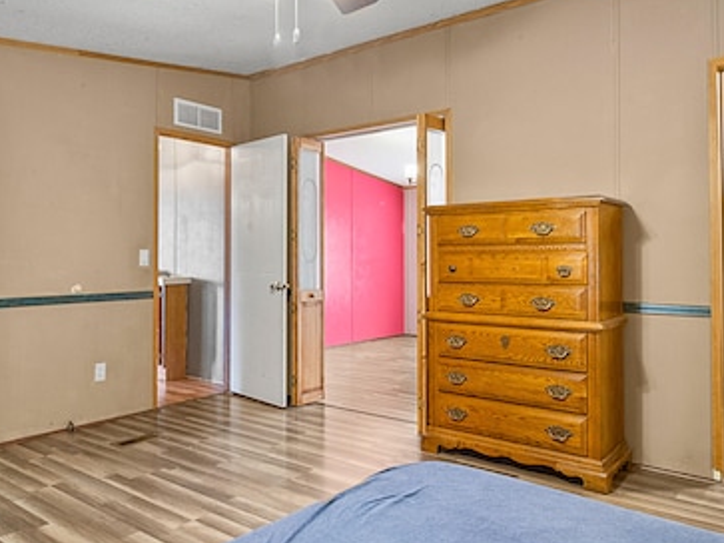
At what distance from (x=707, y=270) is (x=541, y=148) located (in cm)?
110

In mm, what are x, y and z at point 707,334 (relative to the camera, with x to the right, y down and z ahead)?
(1730, 320, 3283)

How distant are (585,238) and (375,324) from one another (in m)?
6.35

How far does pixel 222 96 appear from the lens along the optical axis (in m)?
5.11

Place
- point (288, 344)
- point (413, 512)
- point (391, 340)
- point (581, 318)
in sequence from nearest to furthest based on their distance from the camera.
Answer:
point (413, 512), point (581, 318), point (288, 344), point (391, 340)

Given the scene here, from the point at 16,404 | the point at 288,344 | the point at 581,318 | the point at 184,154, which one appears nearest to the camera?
the point at 581,318

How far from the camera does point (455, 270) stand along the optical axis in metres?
3.61

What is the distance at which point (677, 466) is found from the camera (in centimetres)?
337

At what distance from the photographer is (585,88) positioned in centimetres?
360

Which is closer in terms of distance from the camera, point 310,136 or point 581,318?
point 581,318

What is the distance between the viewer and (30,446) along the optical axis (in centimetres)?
373

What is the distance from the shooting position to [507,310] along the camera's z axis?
341 cm

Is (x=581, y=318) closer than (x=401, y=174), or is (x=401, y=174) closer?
(x=581, y=318)

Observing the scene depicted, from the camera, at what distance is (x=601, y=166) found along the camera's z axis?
3.57 meters

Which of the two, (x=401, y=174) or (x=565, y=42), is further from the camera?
(x=401, y=174)

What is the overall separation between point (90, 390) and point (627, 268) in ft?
11.6

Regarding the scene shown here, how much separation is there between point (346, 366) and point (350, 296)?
2.11 meters

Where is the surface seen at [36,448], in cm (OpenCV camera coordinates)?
(-203, 110, 369)

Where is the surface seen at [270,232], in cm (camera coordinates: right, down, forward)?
(-74, -31, 487)

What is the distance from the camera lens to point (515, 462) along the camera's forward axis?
341 centimetres

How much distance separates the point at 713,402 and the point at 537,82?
6.49 feet

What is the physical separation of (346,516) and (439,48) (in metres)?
3.46

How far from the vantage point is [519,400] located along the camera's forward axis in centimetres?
335
